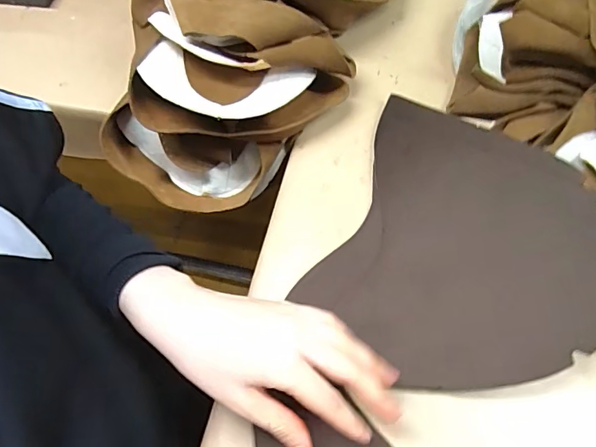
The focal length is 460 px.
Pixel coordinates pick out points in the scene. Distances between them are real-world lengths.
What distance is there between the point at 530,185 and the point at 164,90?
0.339 meters

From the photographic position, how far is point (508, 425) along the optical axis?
0.338 metres

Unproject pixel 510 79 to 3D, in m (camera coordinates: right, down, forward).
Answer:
(0.204, -0.139, 0.434)

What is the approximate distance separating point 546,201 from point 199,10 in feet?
1.129

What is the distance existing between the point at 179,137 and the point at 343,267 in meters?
0.220

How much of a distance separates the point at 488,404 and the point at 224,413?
0.200m

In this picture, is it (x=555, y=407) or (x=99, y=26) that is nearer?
(x=555, y=407)

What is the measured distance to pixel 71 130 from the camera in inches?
23.34

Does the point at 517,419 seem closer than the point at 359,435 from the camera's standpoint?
No

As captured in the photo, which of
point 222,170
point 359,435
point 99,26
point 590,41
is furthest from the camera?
point 99,26

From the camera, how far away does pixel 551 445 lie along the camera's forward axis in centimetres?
32.9

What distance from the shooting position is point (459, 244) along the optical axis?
0.368 meters

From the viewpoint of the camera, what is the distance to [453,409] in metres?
0.346

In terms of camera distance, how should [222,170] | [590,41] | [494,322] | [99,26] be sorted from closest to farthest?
[494,322], [590,41], [222,170], [99,26]

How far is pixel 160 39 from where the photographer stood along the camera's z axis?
43.8 cm

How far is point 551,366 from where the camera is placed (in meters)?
0.319

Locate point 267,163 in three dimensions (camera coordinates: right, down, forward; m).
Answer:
(-0.032, -0.062, 0.475)

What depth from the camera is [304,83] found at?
45.1 centimetres

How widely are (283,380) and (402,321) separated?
0.122 meters

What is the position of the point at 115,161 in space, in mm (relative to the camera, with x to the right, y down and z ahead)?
(-194, -66, 496)

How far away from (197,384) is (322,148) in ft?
0.831

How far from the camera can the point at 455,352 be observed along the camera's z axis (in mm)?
340
